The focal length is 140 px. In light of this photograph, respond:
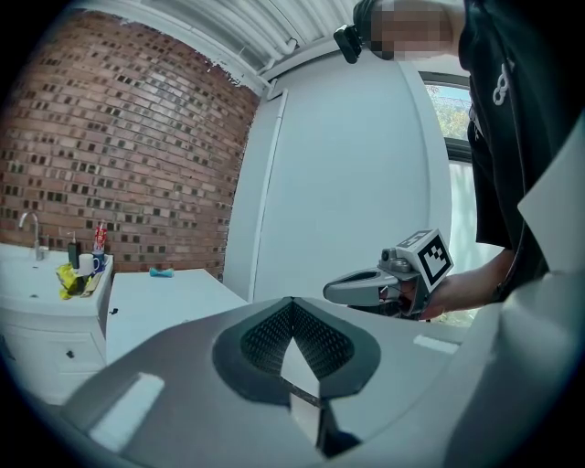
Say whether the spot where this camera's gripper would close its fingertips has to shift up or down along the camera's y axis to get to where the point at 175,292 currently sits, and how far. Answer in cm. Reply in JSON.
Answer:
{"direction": "down", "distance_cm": 25.1}

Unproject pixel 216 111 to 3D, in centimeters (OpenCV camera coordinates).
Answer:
(-61.8, -97.3, 82.8)

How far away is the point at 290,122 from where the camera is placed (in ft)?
2.876

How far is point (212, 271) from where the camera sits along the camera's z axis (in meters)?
1.056

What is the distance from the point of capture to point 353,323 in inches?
2.40

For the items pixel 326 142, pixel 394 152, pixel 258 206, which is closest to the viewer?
pixel 394 152

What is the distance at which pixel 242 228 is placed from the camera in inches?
40.48

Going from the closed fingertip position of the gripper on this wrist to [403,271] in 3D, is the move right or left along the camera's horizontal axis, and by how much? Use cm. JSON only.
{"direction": "right", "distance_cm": 14.8}

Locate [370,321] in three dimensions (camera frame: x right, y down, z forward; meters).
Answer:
(0.042, 0.048, 0.060)

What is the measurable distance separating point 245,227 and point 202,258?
0.437 meters

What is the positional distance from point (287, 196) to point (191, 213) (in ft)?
2.315

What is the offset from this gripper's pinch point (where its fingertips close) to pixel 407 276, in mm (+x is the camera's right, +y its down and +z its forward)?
(142, 6, 34)

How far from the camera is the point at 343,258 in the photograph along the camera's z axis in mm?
616

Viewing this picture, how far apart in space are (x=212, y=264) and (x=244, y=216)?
50.1 centimetres

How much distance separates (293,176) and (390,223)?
587 millimetres

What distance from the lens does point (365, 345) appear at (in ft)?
0.148

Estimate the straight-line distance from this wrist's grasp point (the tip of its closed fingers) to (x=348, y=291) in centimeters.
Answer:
9.7

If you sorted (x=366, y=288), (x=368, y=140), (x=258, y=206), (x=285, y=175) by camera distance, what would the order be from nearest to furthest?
(x=366, y=288) → (x=368, y=140) → (x=285, y=175) → (x=258, y=206)

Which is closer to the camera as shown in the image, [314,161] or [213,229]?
[314,161]

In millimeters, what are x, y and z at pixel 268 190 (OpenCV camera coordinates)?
(-163, -278, 916)

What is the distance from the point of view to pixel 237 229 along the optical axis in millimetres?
1070

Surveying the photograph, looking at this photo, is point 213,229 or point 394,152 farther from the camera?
point 213,229

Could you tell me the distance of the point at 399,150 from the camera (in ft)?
1.624

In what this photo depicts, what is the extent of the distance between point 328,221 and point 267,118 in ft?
3.598

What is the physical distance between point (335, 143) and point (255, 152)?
26.95 inches

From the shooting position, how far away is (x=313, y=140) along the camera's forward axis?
0.758 meters

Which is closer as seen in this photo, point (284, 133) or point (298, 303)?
point (298, 303)
